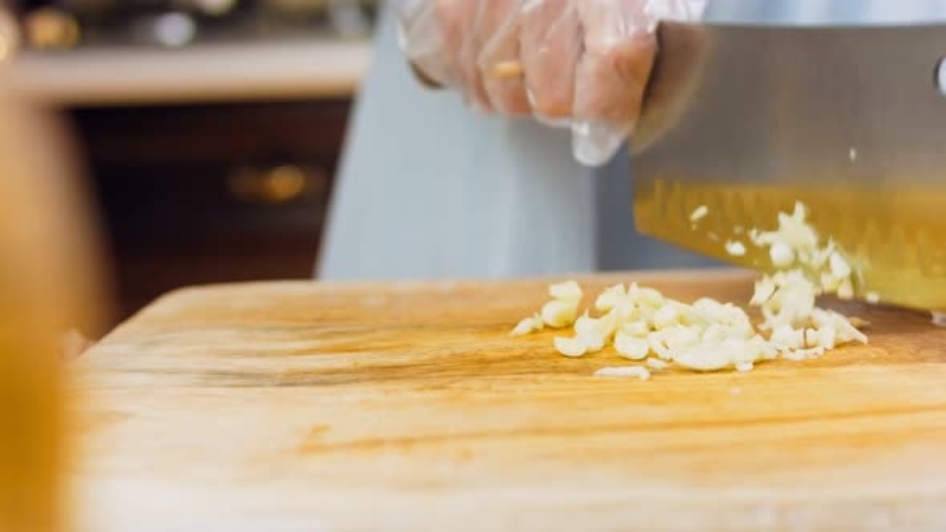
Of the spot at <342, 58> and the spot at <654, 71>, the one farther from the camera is the spot at <342, 58>.
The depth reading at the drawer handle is 1.68 m.
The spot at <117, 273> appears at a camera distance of 1.68 m.
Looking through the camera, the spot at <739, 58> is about 1.06 m away.
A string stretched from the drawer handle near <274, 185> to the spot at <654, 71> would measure 0.67 m.
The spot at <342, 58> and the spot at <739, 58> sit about 0.69 m from each other.
